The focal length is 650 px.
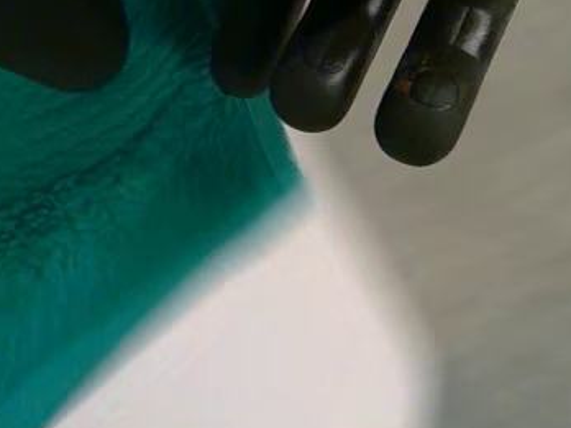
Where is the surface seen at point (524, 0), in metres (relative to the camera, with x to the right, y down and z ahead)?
(0.206, -0.185, 0.565)

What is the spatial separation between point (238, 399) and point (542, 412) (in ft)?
1.39

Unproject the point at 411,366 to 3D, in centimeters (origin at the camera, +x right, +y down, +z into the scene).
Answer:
(12.1, 14.7, 66.6)

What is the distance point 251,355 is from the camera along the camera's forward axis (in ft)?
1.43

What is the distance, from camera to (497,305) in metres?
0.68

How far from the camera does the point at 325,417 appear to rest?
0.49m

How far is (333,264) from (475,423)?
273 millimetres

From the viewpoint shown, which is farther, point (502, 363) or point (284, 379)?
point (502, 363)

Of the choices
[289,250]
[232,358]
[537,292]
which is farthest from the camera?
[537,292]

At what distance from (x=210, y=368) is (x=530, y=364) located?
419 mm

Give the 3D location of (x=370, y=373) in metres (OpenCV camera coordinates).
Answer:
(0.070, 0.134, 0.579)

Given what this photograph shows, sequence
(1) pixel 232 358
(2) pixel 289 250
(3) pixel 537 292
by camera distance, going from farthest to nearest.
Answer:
(3) pixel 537 292
(2) pixel 289 250
(1) pixel 232 358

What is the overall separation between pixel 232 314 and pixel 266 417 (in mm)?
67

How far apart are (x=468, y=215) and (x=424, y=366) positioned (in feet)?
0.55

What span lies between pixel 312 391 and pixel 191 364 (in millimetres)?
135

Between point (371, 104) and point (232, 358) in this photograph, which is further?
point (371, 104)

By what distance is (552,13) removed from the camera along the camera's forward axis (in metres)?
0.56

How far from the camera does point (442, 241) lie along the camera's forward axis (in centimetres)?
67.3

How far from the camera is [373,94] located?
0.63 m

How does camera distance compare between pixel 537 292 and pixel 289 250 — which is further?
pixel 537 292

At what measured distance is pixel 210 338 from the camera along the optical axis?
40.3 centimetres

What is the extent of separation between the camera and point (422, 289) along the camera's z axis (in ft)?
2.29

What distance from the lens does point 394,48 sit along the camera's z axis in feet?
2.01
